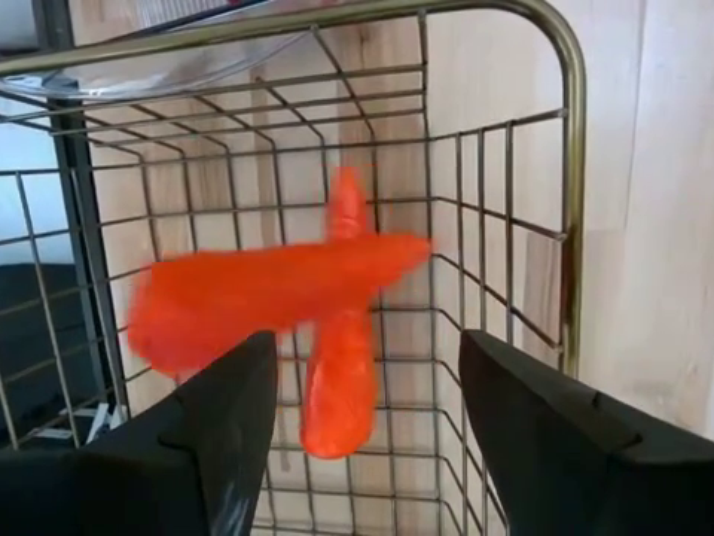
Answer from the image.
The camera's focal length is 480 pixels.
Compute the depth of point 604,307 in camera coordinates. (in mm)
The distance between the camera and point 604,307 comes out to 237mm.
Not the pixel distance, the real one: how far is point 204,82 from point 113,267? (in mm)
The actual distance between point 204,82 and point 113,267 is close to 117mm.
Who's closer to the camera, point 238,453 or point 204,82?
Of point 238,453 and point 204,82, nearest the camera position is point 238,453.
In the actual world, point 708,116 is how far from point 238,453? (in mm)
A string stretched from point 708,116 to point 238,453 would measure 237mm.
Is it the case that point 708,116 is closer to the camera than point 113,267?
Yes
Find the depth of point 112,326. (in mm)
In camera coordinates, point 112,326 has a depth of 278mm.
How far does the camera sit from point 232,182? (in mm)
The camera sees point 232,182 at a depth of 251mm.
